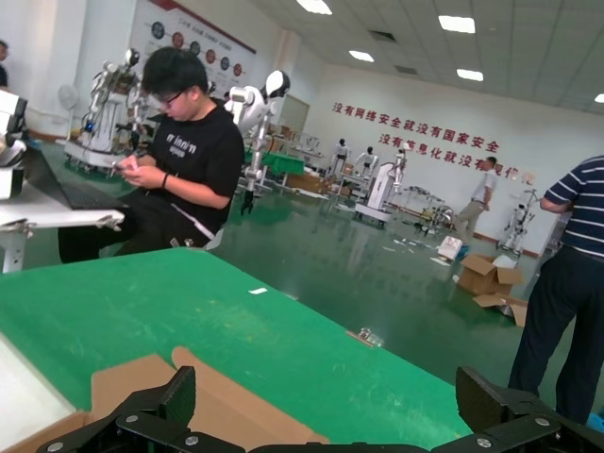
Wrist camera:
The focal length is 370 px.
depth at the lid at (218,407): 56.1 cm
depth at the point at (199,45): 626.0 cm
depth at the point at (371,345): 88.1 cm
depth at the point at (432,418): 68.1 cm
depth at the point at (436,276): 406.6 cm
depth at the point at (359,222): 608.4 cm
